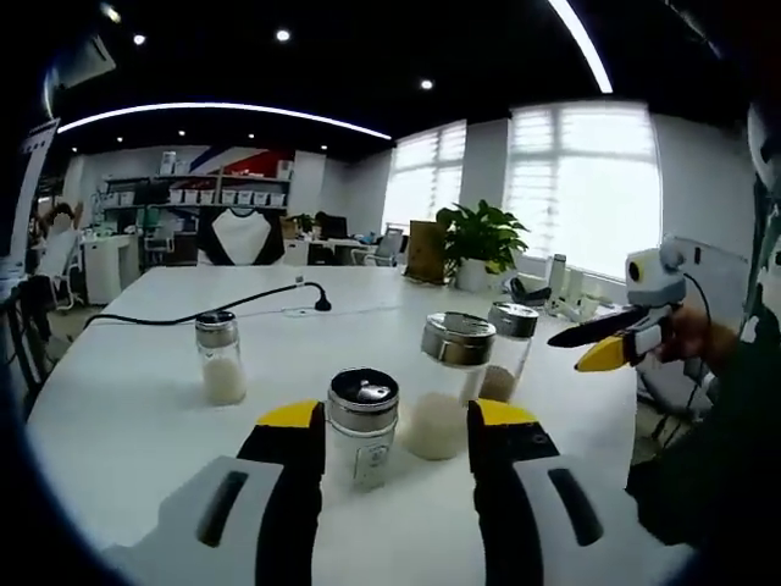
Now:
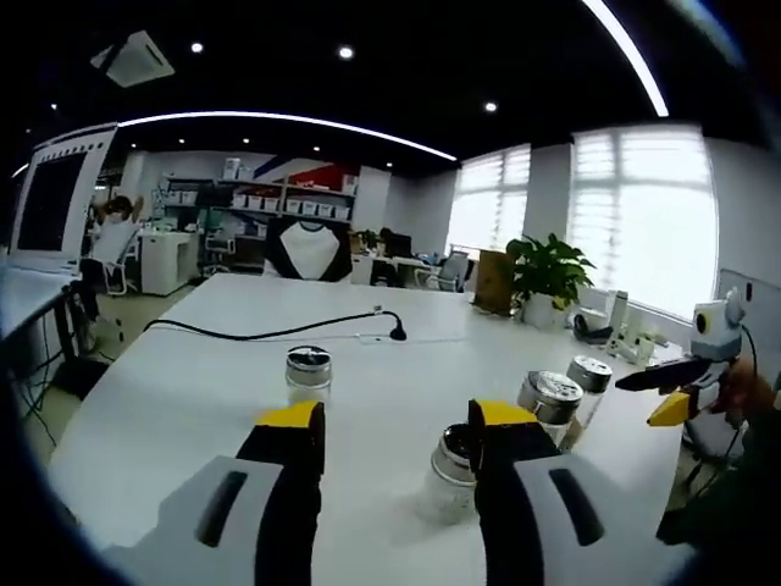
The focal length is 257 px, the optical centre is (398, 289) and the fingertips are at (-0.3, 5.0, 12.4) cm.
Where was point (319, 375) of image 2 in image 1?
[224, 336]
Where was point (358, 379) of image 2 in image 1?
[279, 349]
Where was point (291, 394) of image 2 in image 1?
[203, 361]
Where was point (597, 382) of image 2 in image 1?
[522, 326]
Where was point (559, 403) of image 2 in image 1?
[467, 340]
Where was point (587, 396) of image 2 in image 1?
[512, 340]
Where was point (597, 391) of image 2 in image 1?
[523, 336]
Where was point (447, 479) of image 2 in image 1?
[344, 431]
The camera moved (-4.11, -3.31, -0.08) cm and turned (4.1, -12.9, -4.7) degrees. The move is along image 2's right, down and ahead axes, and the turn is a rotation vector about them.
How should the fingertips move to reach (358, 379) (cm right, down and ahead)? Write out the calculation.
Match in image 1: (279, 349)
Lens distortion: small
Without the rotation = (279, 349) rotated by (-4.1, 12.9, 4.7) degrees = (337, 356)
Shift in y = 356 − 379 = -23 px
Pixels from centre = 356 − 289 = 67 px
Depth = (focal length × move down − pixels from centre × move ahead) / shift = (257 × (-3.31) − 67 × (-0.08)) / (-23) = (-850.67 − (-5.36)) / (-23) = -845.31 / (-23) = 36.8 cm
Right of the camera ≈ -6.1 cm
Down from the camera ≈ 13.5 cm
From the fingertips = (right, down, depth) − fingertips = (-6.1, 13.5, 36.8) − (-0.3, 5.0, 12.4) = (-5.8, 8.5, 24.4) cm
Between the fingers? no
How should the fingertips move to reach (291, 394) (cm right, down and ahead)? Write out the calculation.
Match in image 1: (203, 361)
Lens distortion: too large to triangulate
Depth ≈ 21.6 cm
Right of the camera ≈ -10.3 cm
Down from the camera ≈ 10.1 cm
From the fingertips = (right, down, depth) − fingertips = (-10.3, 10.1, 21.6) − (-0.3, 5.0, 12.4) = (-10.0, 5.1, 9.2) cm
Between the fingers? no
